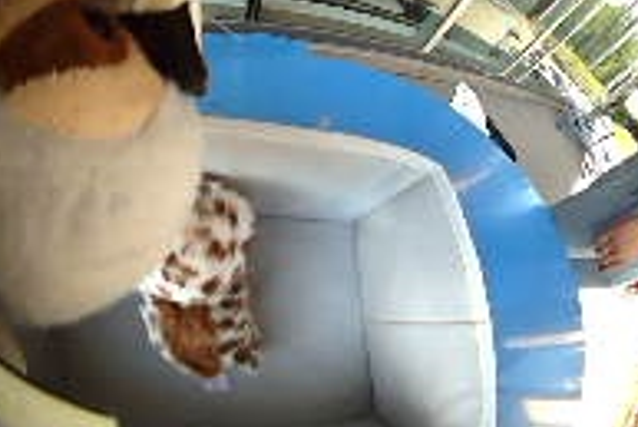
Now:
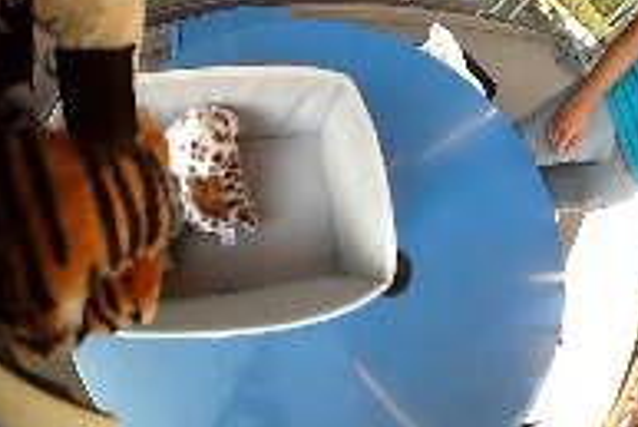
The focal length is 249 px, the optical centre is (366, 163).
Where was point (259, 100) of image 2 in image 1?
[286, 177]
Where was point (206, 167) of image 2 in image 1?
[190, 296]
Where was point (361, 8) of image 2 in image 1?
[380, 56]
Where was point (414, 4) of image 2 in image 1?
[431, 58]
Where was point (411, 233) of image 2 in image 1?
hidden
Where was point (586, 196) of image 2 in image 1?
[607, 281]
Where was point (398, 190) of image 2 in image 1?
hidden
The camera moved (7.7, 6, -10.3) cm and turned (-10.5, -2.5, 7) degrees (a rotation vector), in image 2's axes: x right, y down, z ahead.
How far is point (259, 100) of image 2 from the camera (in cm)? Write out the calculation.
Match in image 1: (286, 177)
Lens distortion: too large to triangulate
Estimated depth ≈ 27.3 cm
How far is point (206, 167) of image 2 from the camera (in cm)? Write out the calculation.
Match in image 1: (190, 296)
Lens distortion: too large to triangulate
Estimated depth ≈ 23.2 cm
